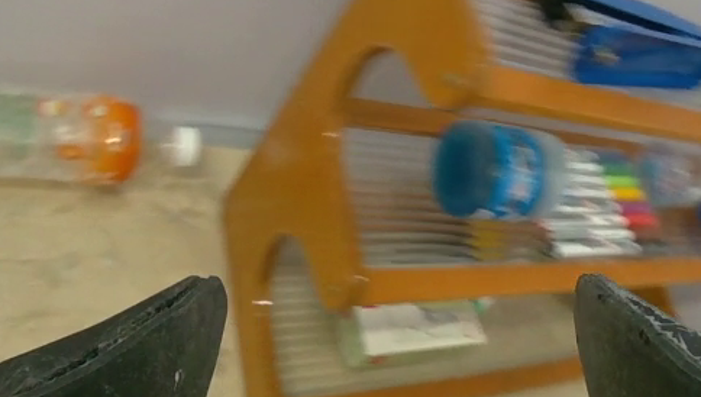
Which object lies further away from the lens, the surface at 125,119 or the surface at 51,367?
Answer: surface at 125,119
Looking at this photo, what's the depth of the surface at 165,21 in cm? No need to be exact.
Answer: 45
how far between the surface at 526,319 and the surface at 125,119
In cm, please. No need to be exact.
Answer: 40
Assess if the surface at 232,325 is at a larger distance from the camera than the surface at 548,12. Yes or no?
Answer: Yes
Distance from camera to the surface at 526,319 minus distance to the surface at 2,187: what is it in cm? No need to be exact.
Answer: 15
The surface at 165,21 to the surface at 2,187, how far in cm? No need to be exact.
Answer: 16
